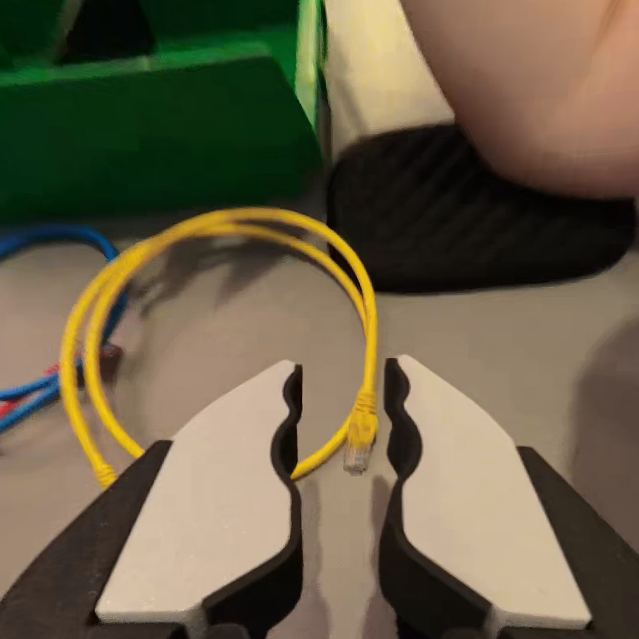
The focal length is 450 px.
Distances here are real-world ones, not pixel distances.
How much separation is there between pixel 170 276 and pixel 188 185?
61 mm

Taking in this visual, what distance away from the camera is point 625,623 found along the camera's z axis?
53 mm

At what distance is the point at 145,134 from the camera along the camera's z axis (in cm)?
28.3

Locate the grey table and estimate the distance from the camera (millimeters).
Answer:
(509, 352), 244 millimeters

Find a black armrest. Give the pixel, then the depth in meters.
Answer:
(481, 212), 0.275 meters

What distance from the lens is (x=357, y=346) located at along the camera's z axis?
0.857ft

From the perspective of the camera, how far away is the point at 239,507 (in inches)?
2.95

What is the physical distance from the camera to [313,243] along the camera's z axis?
1.003 feet

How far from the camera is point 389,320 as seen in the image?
0.876 ft

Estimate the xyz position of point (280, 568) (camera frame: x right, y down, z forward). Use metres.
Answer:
(-0.006, 0.038, 0.064)

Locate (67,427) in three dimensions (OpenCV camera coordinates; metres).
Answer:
(-0.145, 0.065, 0.263)

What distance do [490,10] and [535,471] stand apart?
8.93 inches

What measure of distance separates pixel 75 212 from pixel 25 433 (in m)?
0.161

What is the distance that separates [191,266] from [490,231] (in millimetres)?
190

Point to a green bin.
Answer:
[64, 137]

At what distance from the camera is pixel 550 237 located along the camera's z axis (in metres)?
0.257

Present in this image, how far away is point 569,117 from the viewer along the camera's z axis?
23.6 centimetres

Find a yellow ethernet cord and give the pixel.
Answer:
(220, 221)
